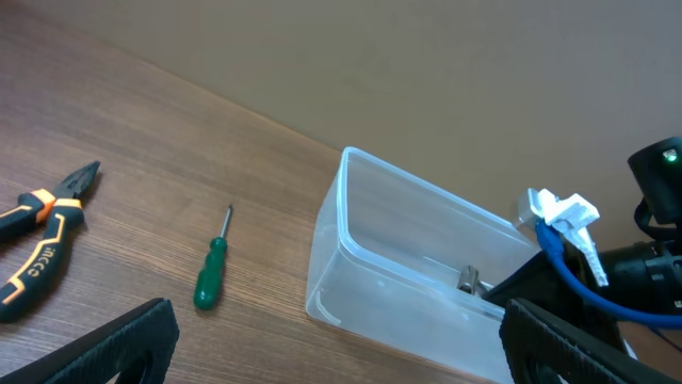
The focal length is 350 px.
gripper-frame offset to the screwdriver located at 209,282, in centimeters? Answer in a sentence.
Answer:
The hand-frame displacement from the fingertips to the screwdriver located at 209,282 is 10.4 centimeters left, 10.9 centimeters down and 14.1 centimeters forward.
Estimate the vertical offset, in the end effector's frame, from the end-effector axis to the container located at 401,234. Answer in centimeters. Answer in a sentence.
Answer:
In the end effector's frame, the vertical correction needed to align with the container located at 401,234 is 16.1 centimeters down.
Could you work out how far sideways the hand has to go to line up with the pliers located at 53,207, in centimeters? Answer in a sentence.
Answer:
I need to move sideways to line up with the pliers located at 53,207, and the move is 21.5 centimeters left.
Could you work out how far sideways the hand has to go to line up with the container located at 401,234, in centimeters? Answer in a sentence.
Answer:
I need to move sideways to line up with the container located at 401,234, and the move is 7.2 centimeters right.
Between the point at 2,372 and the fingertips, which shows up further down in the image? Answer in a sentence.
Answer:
The point at 2,372 is further down in the image.
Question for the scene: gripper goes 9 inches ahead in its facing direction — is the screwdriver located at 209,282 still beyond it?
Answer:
no
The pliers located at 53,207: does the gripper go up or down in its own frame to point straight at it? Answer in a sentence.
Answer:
In the gripper frame, the vertical direction toward the pliers located at 53,207 is down.
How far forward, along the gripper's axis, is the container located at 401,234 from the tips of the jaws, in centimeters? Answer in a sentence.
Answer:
To be level with the container located at 401,234, the gripper must still advance 29.2 centimeters.
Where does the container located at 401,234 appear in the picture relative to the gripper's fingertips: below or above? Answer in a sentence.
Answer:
The container located at 401,234 appears above the gripper's fingertips in the picture.
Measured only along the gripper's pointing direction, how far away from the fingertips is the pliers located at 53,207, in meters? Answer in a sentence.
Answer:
Ignoring sideways offset, the pliers located at 53,207 is ahead of the fingertips along the tool axis by 0.153 meters.
